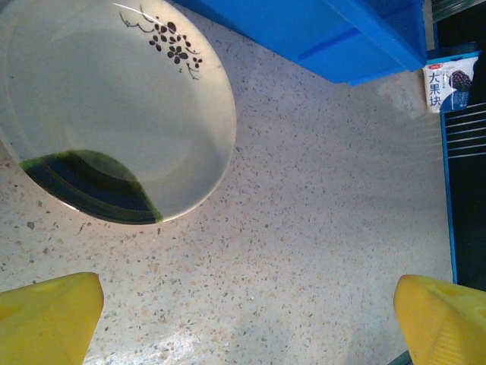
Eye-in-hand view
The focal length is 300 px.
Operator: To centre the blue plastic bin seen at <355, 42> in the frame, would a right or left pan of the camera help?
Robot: Right.
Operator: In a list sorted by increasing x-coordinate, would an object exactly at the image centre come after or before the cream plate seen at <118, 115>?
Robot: After.
